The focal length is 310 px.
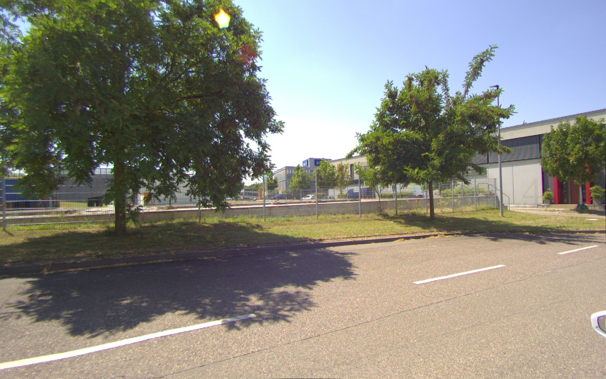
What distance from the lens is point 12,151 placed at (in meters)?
5.61

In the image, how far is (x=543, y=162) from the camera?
101ft

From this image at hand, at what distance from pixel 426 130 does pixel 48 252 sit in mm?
14279

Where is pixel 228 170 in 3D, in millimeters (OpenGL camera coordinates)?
(-2367, 636, -9640)

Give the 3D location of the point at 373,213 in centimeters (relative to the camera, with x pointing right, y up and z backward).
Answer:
(354, -110, -1605)

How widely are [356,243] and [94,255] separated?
657 centimetres

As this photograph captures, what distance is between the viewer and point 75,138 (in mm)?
5463

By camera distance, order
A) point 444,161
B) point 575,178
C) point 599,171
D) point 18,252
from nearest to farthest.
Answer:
point 18,252 < point 444,161 < point 575,178 < point 599,171

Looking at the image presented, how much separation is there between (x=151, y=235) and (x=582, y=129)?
36.0 meters

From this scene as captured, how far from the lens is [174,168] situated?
7853 mm

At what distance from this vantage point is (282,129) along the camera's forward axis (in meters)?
8.66

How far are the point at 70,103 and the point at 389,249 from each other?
7.90m

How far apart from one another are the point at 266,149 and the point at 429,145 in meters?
7.25

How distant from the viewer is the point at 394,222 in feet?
45.4

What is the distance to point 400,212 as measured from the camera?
16.7m

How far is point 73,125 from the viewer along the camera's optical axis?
5.39 meters

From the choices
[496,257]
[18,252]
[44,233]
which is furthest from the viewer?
[44,233]

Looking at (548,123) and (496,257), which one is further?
(548,123)

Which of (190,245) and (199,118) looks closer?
(199,118)

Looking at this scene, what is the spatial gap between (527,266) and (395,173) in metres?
7.36

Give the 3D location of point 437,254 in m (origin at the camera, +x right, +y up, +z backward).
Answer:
(3.45, -1.57, -8.09)

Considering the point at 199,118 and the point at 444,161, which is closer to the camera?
the point at 199,118

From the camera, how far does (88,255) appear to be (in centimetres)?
655
